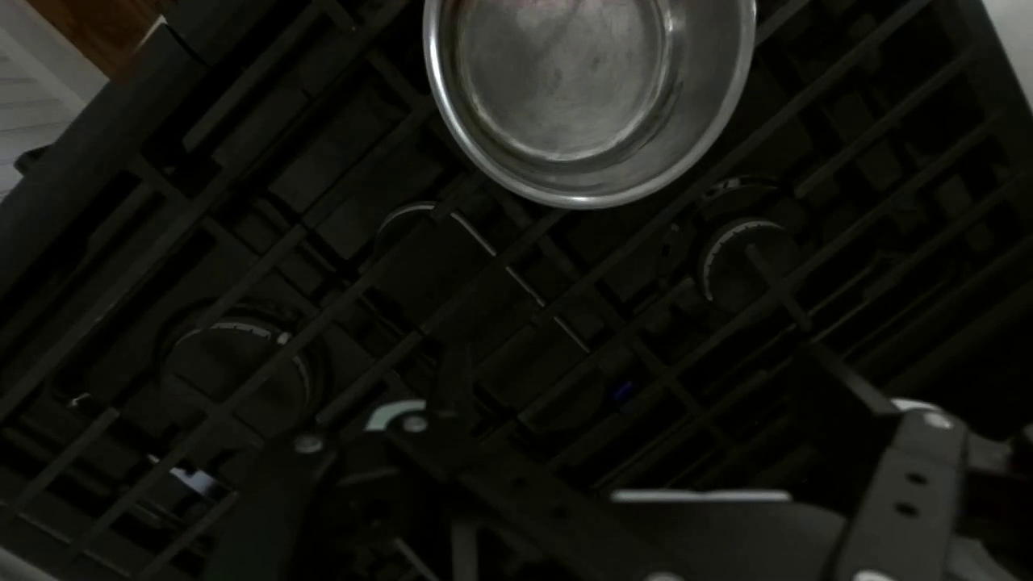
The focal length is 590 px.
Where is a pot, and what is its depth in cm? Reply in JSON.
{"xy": [565, 81], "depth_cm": 35.2}
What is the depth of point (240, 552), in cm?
8.3
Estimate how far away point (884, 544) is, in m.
0.075
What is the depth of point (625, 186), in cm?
30.8
